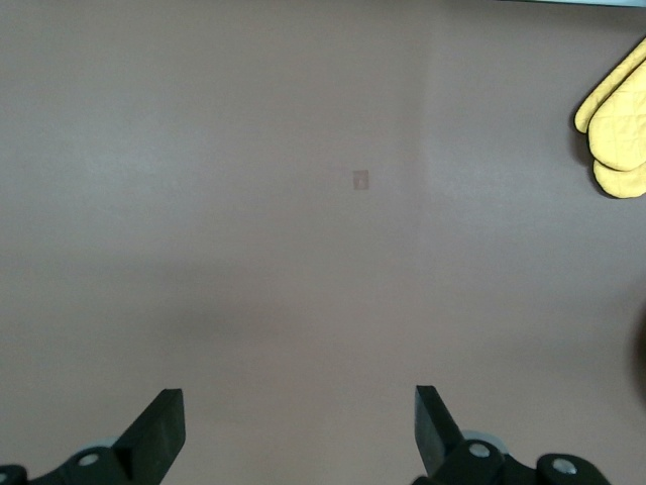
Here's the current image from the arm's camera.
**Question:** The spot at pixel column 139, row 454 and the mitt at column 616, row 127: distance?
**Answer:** about 67.8 cm

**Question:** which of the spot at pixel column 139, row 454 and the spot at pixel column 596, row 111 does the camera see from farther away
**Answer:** the spot at pixel column 596, row 111

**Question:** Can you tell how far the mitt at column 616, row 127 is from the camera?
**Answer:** about 55.0 cm

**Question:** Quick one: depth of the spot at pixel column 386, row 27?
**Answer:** about 58.1 cm

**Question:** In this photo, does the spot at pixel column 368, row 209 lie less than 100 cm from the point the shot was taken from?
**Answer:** yes

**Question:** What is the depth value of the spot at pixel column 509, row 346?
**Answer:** about 61.1 cm

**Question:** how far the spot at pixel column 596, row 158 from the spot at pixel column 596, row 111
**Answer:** about 6.6 cm

